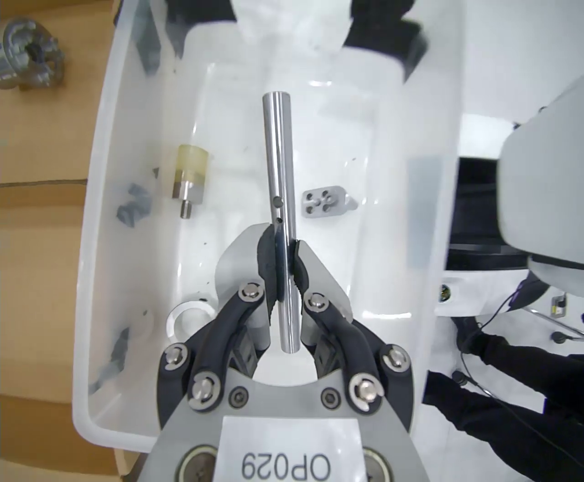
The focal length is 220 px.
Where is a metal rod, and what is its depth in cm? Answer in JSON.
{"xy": [276, 102], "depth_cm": 10.8}
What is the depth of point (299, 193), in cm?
20.4
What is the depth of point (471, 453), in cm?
98.7
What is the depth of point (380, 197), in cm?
21.1
